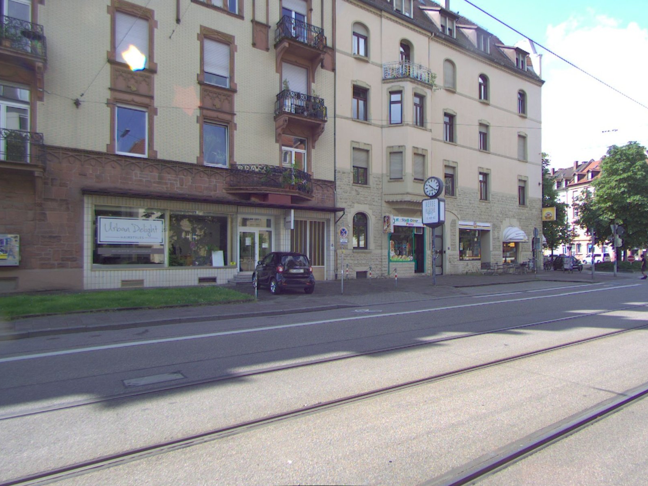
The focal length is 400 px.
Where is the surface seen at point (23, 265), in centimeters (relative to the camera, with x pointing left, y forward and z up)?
(1045, 1386, -74)

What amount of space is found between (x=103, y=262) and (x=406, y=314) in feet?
38.5

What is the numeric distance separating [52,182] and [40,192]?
50 centimetres

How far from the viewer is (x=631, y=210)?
42.2m

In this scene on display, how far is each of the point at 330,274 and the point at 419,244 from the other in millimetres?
7280

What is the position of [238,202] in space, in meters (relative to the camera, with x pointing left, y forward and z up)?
(3.92, 18.34, 1.79)

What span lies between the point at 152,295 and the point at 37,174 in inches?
250

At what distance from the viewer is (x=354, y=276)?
21.5 m

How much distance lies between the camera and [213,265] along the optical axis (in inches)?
693

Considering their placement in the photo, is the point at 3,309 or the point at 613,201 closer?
the point at 3,309

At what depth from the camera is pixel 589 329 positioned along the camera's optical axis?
782cm

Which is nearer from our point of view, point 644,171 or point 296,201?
point 296,201

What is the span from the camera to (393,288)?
16.9 m

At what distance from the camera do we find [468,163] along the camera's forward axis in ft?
92.1

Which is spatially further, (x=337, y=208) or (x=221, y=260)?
(x=337, y=208)

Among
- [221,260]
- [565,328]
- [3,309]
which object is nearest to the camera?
[565,328]

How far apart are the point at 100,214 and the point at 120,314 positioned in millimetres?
10878

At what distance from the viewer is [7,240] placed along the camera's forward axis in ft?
43.9

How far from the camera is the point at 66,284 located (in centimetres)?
1453

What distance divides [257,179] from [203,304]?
28.4 feet

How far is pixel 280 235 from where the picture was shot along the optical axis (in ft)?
64.1

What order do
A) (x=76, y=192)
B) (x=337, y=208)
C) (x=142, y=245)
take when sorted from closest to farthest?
(x=76, y=192) → (x=142, y=245) → (x=337, y=208)

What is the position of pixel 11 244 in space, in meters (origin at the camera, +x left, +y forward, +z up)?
(10.50, 13.43, -0.03)
